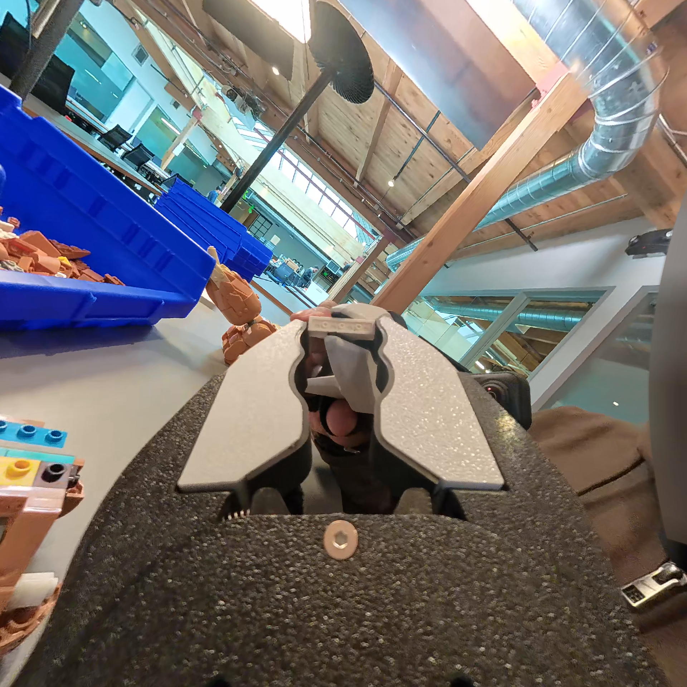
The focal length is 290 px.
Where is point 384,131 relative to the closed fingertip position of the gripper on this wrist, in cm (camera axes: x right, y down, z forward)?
(60.5, -313.7, 414.1)

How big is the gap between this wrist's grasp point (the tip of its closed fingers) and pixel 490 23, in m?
2.62

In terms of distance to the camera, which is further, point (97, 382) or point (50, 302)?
point (97, 382)

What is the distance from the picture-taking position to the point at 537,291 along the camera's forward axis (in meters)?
2.87

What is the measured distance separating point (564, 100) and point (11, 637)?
257.7 centimetres

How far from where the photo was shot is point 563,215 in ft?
10.63

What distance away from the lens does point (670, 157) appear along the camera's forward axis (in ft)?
5.72

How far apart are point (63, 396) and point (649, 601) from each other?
39.2 cm

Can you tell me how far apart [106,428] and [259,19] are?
0.85 metres

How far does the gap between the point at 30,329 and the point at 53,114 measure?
2.85 m

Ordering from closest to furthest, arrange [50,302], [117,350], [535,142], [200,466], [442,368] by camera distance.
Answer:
[200,466] → [442,368] → [50,302] → [117,350] → [535,142]

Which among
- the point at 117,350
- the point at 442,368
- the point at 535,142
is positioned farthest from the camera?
the point at 535,142

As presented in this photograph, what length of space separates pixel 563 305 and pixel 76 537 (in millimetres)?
4384

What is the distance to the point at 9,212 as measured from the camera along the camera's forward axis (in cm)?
31.5

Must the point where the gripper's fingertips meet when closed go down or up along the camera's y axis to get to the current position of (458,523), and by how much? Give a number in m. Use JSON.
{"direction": "down", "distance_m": 0.042}

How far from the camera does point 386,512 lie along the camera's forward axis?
0.31 meters

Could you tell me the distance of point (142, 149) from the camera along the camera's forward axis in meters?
4.72

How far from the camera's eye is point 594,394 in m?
1.82

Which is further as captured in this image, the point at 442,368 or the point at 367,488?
the point at 367,488

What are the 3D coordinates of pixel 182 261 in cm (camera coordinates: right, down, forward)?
(-18.4, -9.4, 33.1)

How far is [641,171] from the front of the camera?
181.4 cm

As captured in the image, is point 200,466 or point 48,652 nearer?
point 48,652

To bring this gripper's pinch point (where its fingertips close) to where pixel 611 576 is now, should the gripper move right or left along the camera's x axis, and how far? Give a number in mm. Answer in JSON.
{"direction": "right", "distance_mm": 46}

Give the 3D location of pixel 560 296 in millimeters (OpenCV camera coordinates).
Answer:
(1972, -430, 2615)

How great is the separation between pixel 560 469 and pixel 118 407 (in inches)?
15.83

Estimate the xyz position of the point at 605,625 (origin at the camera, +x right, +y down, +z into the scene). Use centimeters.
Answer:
(4.0, 4.3, 4.3)

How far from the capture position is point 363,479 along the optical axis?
30.5 centimetres
